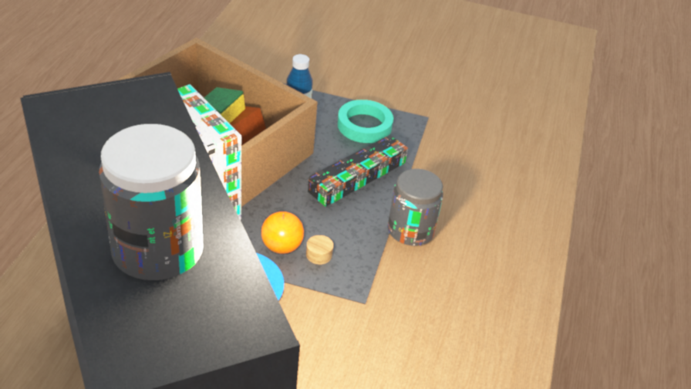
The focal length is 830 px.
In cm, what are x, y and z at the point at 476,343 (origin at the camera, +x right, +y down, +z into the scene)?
(20.1, 22.7, 126.9)

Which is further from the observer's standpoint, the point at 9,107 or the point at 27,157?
the point at 9,107

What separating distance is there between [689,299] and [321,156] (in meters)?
1.369

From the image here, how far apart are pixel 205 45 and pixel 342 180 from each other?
390 mm

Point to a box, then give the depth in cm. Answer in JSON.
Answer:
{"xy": [356, 170], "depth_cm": 148.1}

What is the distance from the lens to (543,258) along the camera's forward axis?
141.6 cm

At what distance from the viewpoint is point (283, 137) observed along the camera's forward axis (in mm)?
1447

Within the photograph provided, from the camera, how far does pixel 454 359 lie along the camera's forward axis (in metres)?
1.243

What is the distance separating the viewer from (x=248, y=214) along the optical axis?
1429mm

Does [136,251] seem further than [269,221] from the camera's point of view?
No

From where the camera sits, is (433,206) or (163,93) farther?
(433,206)

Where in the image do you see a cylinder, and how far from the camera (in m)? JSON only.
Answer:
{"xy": [319, 249], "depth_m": 1.350}

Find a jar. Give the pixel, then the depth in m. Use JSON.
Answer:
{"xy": [415, 207], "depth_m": 1.343}

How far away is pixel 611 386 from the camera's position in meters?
2.131

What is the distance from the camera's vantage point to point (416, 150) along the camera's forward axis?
160.0cm

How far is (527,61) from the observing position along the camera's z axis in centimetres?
187.5

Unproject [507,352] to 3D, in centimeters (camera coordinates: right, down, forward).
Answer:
(24.7, 24.0, 126.2)

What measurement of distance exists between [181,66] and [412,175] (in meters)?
0.522

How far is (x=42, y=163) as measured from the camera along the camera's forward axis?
2.950ft

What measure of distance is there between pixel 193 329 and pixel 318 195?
2.382 ft
